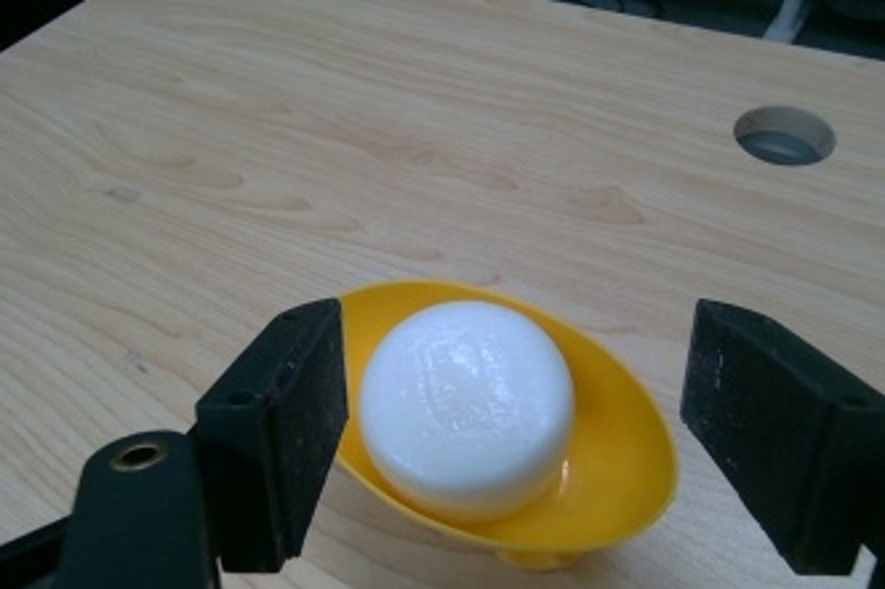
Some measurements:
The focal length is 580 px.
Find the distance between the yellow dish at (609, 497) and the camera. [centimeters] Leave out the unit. 17.0
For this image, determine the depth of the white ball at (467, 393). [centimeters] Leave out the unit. 16.7
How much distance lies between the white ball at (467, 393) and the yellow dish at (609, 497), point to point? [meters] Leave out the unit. 0.052
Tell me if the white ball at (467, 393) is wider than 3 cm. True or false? True.
